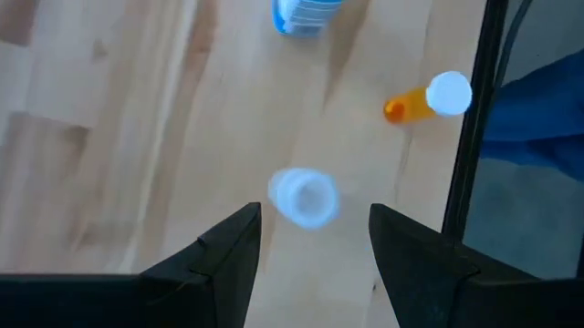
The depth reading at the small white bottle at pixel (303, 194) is 23cm.
